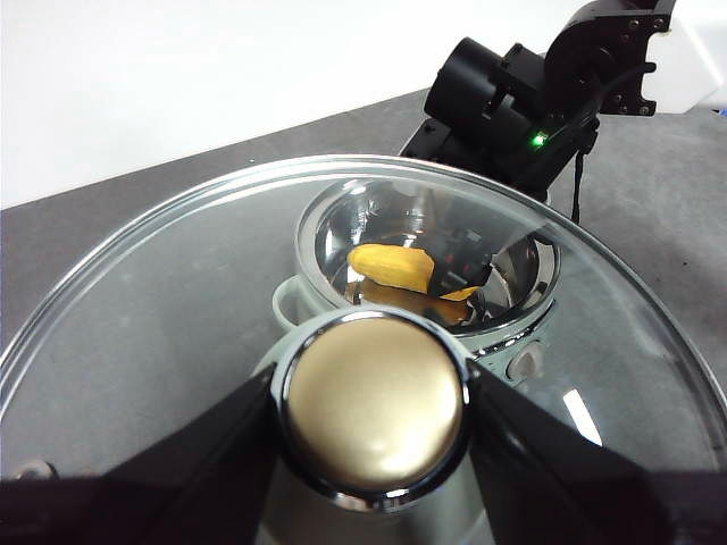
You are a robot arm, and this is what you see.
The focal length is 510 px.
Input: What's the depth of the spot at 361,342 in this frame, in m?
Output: 0.112
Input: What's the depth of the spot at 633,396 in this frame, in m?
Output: 0.490
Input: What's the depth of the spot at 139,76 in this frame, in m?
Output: 0.680
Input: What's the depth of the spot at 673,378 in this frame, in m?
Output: 0.175
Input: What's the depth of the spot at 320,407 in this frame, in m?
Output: 0.103
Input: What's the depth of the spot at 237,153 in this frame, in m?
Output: 0.803
